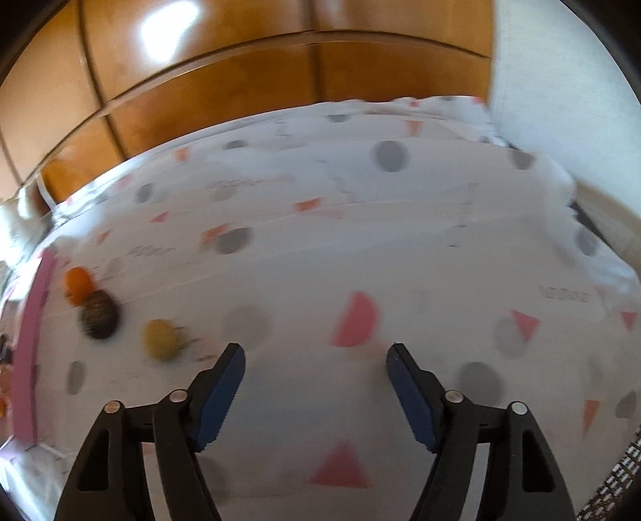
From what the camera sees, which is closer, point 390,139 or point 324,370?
point 324,370

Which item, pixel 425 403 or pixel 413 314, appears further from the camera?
pixel 413 314

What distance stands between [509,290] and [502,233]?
59 mm

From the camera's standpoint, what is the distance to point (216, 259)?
0.176 metres

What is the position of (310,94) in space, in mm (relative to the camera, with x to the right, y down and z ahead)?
(-8, -312, 331)

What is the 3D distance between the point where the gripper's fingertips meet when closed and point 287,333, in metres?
0.018

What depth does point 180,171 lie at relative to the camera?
0.870ft

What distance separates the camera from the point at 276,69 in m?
0.286

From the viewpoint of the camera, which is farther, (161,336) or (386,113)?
(386,113)

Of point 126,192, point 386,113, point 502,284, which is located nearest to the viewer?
point 502,284

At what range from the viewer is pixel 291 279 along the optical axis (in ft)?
0.519

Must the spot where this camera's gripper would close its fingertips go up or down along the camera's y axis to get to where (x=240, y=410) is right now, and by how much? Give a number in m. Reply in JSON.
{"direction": "down", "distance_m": 0.030}

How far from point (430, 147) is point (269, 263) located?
0.566 ft

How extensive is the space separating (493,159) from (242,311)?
24.4 centimetres

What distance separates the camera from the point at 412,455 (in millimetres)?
86

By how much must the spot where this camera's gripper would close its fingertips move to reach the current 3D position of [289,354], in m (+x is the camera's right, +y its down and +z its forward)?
(-0.015, 0.004, -0.002)

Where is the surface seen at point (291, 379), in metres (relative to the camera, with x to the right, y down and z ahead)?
(-0.012, 0.051, 0.118)

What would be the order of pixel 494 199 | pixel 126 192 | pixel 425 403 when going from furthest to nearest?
pixel 126 192 → pixel 494 199 → pixel 425 403

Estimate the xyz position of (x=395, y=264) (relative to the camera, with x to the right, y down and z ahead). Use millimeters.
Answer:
(53, -10, 156)

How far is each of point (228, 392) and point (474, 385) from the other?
0.396ft

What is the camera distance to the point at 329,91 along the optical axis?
1.084 feet

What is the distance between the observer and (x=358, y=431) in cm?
9.8

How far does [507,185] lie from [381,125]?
0.556ft

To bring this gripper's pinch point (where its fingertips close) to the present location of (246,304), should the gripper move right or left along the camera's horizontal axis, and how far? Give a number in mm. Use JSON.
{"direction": "left", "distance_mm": 44}

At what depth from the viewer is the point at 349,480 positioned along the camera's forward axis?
3.25 inches

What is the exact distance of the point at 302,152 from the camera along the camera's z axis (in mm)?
221

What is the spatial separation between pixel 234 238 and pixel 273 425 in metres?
0.141
